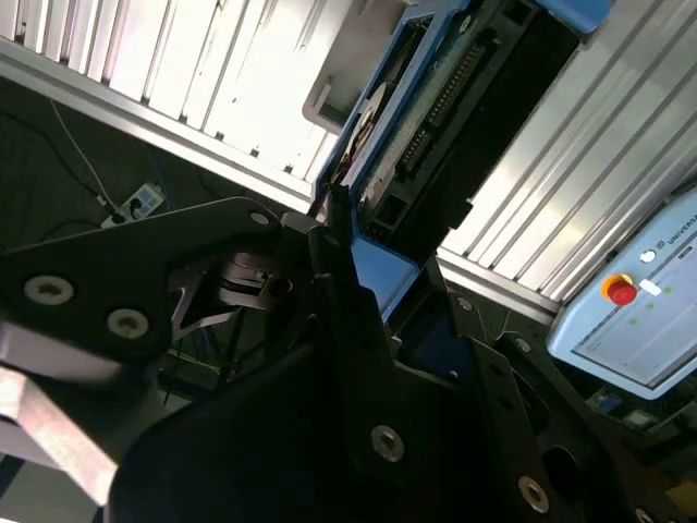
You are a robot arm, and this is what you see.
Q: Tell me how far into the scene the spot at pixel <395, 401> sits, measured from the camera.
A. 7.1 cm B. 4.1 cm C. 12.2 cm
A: A
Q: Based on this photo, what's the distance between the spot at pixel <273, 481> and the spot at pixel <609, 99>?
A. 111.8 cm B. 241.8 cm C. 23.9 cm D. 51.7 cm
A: D
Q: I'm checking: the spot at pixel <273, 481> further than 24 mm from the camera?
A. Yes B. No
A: A
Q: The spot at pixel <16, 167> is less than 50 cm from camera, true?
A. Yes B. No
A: B
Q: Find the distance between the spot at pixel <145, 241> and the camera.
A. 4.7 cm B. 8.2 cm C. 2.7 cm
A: B
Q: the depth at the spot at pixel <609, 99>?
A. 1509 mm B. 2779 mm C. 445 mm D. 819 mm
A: C
